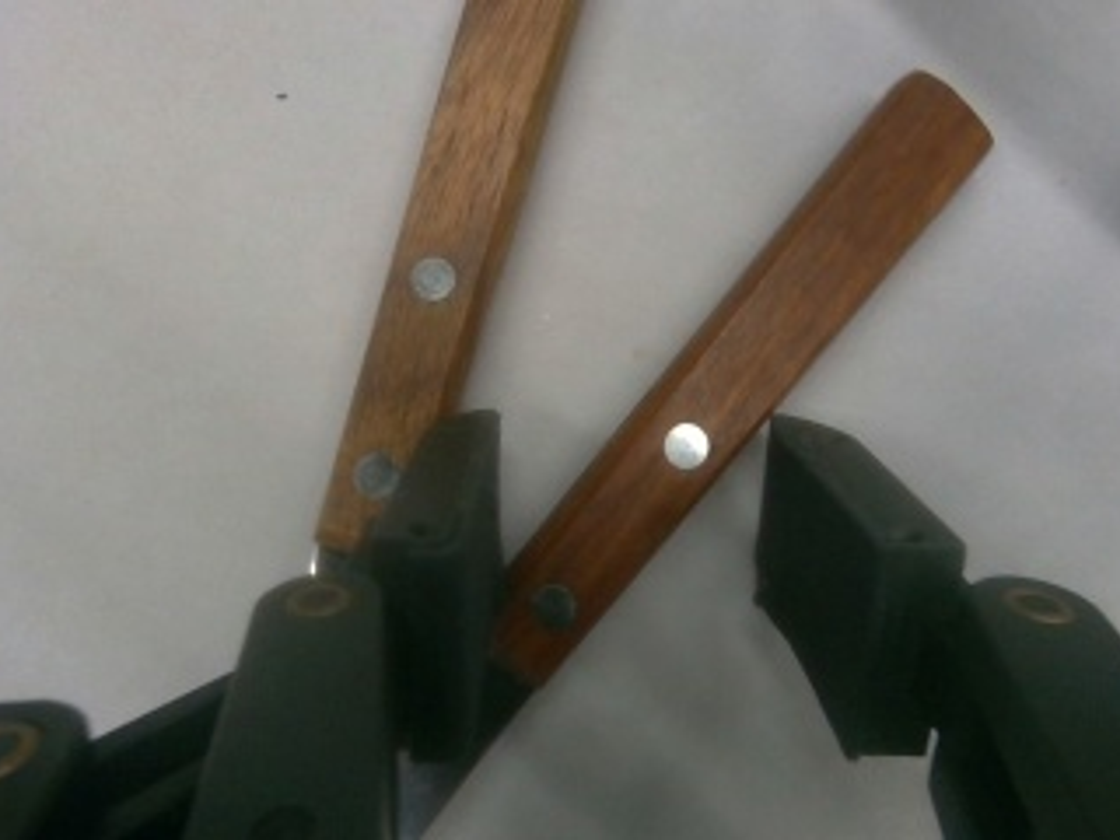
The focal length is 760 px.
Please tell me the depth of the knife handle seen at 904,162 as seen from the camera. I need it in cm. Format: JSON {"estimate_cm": 10.3}
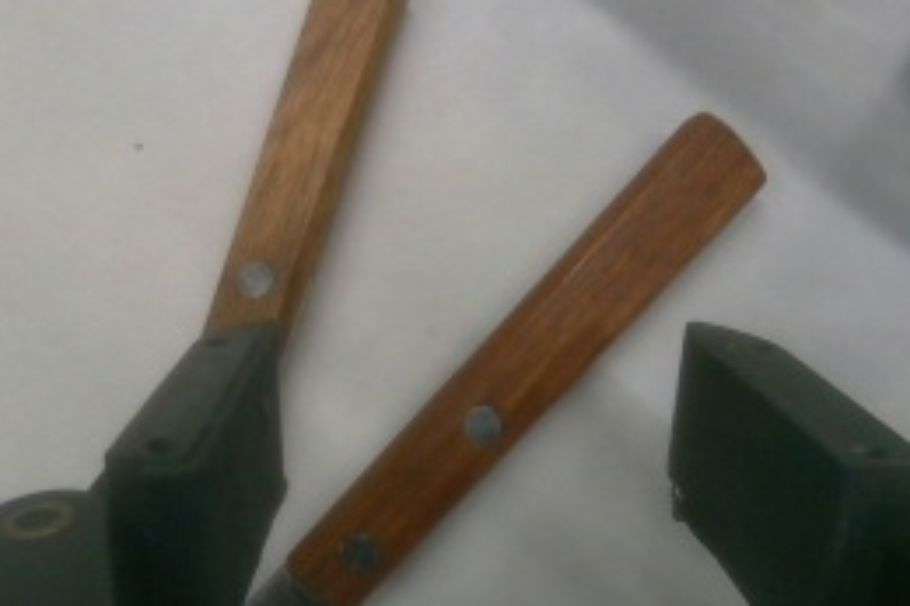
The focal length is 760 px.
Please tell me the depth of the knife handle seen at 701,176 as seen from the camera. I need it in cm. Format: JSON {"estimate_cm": 12.0}
